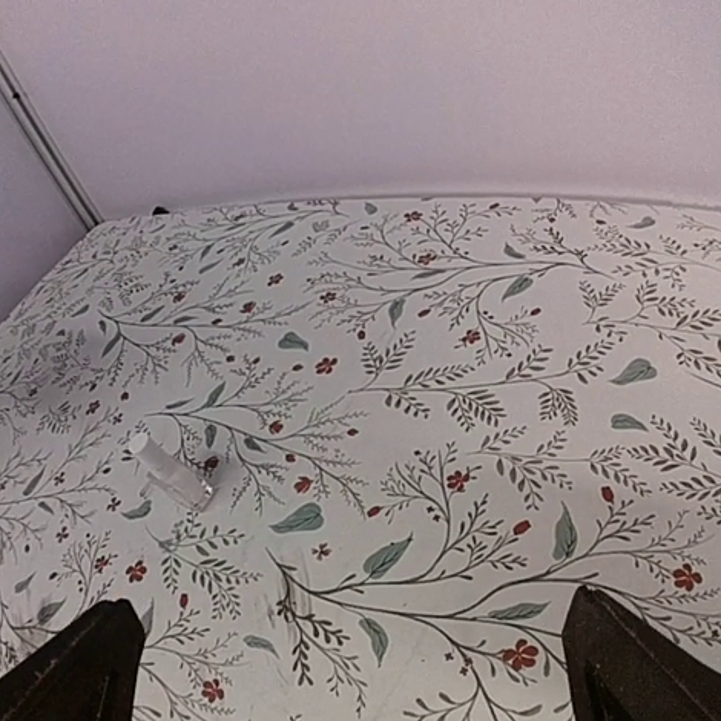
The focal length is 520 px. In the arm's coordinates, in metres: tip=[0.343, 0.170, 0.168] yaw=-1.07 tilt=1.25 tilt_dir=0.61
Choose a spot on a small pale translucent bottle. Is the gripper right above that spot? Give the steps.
Small pale translucent bottle: at (167, 474)
Spot straight below the gripper: (459, 714)
Gap right in the picture ≈ -0.155 m
Gap up in the picture ≈ 0.144 m
Picture right, in the arm's axes = (cos(yaw), sin(yaw)) = (cos(-1.07), sin(-1.07)) = (0.480, -0.877)
Picture up, in the arm's axes = (-sin(yaw), cos(yaw)) = (0.877, 0.480)
Move = gap right · picture right + gap up · picture up = -0.155 · (0.480, -0.877) + 0.144 · (0.877, 0.480) = (0.052, 0.205) m
Goal = tip + move = (0.343, 0.170) + (0.052, 0.205) = (0.395, 0.375) m
Length of the move = √(0.052² + 0.205²) = 0.211 m
Lined up (within 0.02 m)? 0.211 ≥ 0.02, so no
